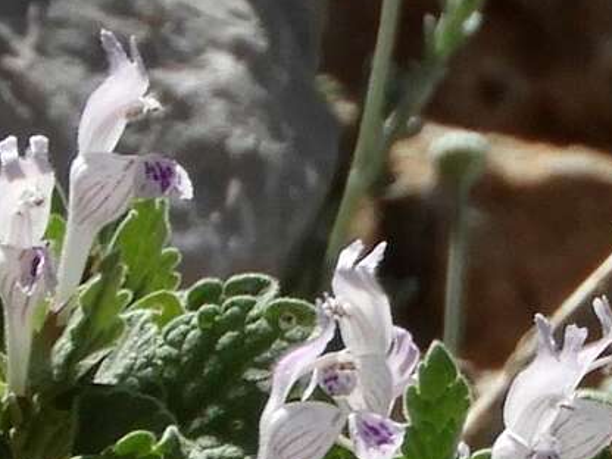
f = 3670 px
What is the distance between the camera and the pink-tinged flower located at 109,168 in centimeters? Roughly is fine. Format: JSON

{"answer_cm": 38}

Guess how far the surface at 109,409 is from the lens. Give it in centimeters. Roughly is fine. Format: JSON

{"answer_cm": 38}

Give me the range from the camera to the flower cluster located at 87,203. Give it in centimeters. Roughly is fine. Format: JSON

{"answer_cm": 38}

How far is the surface at 293,442 from where the picture was taken in centimeters? Roughly is fine. Format: JSON

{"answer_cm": 36}

From where this photo was taken, how far away is the surface at 393,446 in centimeters? Roughly is fine. Format: JSON

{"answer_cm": 36}

Guess how far the surface at 440,384 is from the lens. Give it in centimeters. Roughly is fine. Format: JSON

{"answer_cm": 37}

